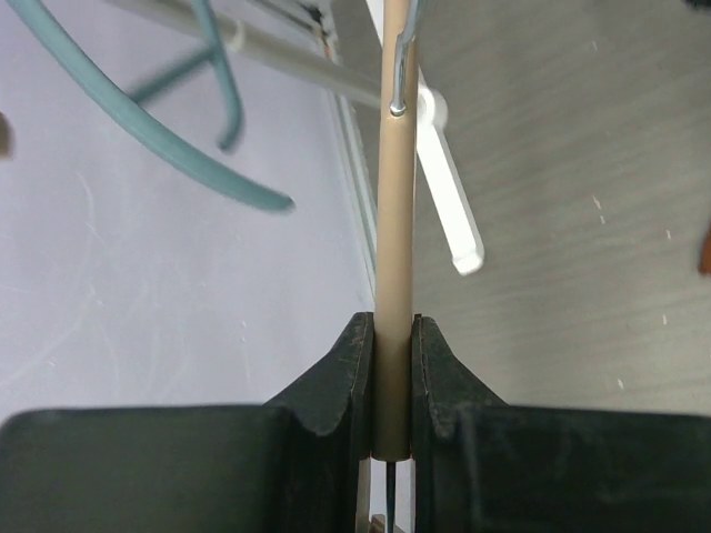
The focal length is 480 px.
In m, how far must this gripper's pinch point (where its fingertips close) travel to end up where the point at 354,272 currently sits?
0.470

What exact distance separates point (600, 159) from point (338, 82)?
0.813ft

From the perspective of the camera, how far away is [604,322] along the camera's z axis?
421mm

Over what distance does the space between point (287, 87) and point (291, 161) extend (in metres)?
0.105

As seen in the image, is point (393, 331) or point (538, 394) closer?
point (393, 331)

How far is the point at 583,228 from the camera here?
43.3 cm

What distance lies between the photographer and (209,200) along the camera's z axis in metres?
0.483

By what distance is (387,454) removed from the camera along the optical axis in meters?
0.118

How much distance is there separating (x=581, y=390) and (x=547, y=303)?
8.7 centimetres

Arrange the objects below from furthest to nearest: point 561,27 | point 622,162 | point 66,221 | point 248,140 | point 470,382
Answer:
point 248,140 > point 561,27 > point 622,162 > point 66,221 > point 470,382

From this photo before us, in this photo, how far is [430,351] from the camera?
107 mm

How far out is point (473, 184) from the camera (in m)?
0.505

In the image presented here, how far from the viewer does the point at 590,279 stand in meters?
0.429

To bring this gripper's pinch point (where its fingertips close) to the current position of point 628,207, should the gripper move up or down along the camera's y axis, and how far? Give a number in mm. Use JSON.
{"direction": "up", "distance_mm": 72}

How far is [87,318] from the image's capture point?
37.4 centimetres

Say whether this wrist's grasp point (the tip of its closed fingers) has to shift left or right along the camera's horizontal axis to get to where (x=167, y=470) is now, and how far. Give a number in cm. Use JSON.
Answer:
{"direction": "left", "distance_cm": 2.2}

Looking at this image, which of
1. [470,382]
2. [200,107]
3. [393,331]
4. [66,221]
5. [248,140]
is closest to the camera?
[470,382]

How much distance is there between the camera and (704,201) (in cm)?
37.1

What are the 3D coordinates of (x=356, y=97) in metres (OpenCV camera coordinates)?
(0.001, -0.159, 0.453)

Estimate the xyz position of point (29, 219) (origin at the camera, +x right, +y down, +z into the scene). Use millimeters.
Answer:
(-233, -34, 362)

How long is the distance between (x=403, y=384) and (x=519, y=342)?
38.4 centimetres

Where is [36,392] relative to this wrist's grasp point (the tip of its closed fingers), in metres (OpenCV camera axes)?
(-0.224, 0.066, 0.188)

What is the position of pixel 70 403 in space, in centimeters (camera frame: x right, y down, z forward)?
(-20.0, 9.7, 35.2)

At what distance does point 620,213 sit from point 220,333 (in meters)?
0.381

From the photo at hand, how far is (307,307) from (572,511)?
521 mm

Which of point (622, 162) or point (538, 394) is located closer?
point (622, 162)

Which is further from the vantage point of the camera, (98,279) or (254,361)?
(254,361)
